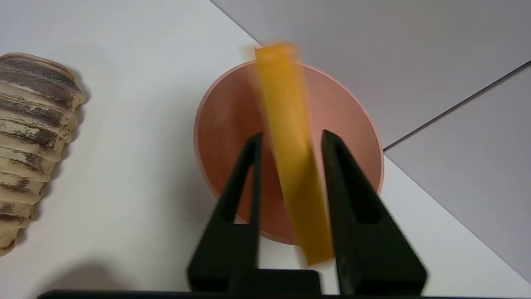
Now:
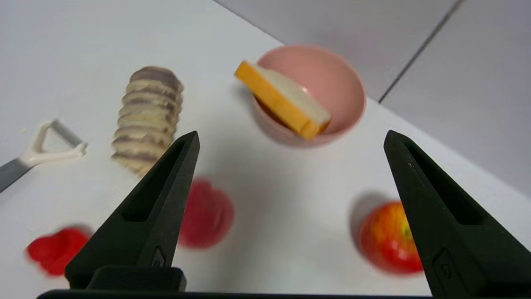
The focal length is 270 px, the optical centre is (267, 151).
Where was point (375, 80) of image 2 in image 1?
[391, 122]
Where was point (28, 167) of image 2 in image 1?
out of view
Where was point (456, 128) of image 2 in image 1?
[491, 208]
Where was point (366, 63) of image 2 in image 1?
[383, 98]
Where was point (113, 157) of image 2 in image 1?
out of view
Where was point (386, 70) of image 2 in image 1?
[411, 113]
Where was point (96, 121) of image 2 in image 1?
out of view
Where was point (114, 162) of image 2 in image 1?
out of view
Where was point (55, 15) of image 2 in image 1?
out of view
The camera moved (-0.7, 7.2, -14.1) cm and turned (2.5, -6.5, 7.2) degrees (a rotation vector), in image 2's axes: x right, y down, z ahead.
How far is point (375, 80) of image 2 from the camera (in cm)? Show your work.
Same point in image 1: (391, 122)
Lens distortion: small
With the camera's turn undone = (391, 122) rotated by (-2.5, 6.5, -7.2) degrees = (425, 114)
Shift in x = 425 − 375 = 50 px
Pixels from centre = 425 − 267 = 158 px
Depth = (focal length × move right − pixels from centre × move ahead) ÷ shift = (270 × (-0.7) − 158 × (-14.1)) ÷ 50 = (-189 − (-2227.8)) ÷ 50 = 2038.8 ÷ 50 = 40.8 cm
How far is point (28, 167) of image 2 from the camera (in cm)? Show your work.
Same point in image 1: out of view, so can't triangulate
Depth by eye ≈ 32.5 cm
